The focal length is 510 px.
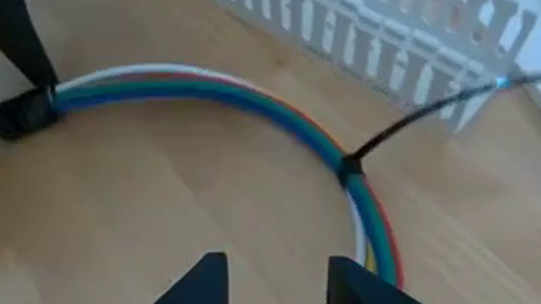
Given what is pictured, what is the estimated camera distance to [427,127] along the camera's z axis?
0.266 metres

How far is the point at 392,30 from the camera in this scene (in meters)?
0.247

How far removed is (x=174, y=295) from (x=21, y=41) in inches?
9.41

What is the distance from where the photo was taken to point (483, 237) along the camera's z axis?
0.232 metres

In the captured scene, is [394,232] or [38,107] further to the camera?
[38,107]

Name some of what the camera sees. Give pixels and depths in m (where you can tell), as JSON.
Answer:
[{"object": "thin black plastic ziptie", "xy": [432, 107], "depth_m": 0.260}, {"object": "cables", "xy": [236, 102]}]

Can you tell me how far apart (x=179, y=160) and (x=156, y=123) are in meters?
0.030

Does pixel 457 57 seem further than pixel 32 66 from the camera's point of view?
No

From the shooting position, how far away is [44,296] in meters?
0.225

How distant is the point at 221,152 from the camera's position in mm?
265

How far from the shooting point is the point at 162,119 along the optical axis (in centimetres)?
28.0

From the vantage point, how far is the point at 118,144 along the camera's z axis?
0.892ft

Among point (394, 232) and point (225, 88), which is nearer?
point (394, 232)

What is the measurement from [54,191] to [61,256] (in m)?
0.038

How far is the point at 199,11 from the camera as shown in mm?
327

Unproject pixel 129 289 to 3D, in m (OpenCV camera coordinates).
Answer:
(-0.065, 0.063, 0.225)

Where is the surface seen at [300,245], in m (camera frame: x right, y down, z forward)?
(0.013, 0.043, 0.234)

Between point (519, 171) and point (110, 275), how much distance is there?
19.7 centimetres
